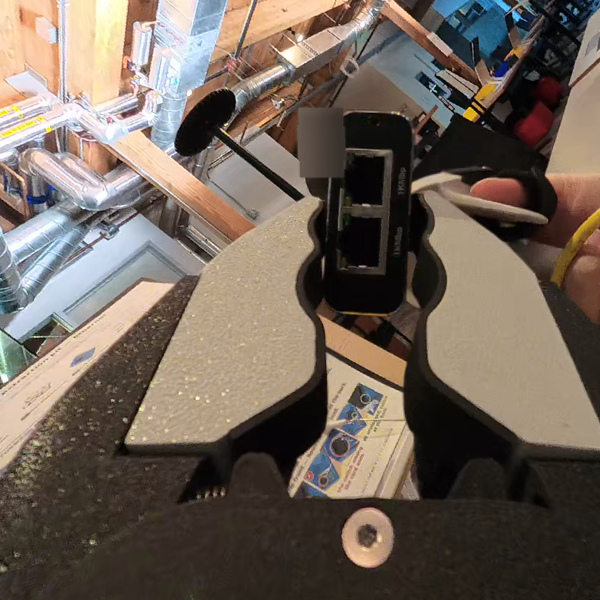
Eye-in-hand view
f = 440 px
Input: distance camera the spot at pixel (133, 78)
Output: Around 3310 mm.
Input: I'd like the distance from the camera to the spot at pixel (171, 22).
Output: Roughly 2770 mm.
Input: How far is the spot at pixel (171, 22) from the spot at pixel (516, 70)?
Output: They're about 3325 mm apart.
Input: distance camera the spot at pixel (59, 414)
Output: Approximately 76 mm.
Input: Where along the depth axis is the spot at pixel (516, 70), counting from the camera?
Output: The depth is 3921 mm.
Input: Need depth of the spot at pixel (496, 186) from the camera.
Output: I'd say 188 mm.
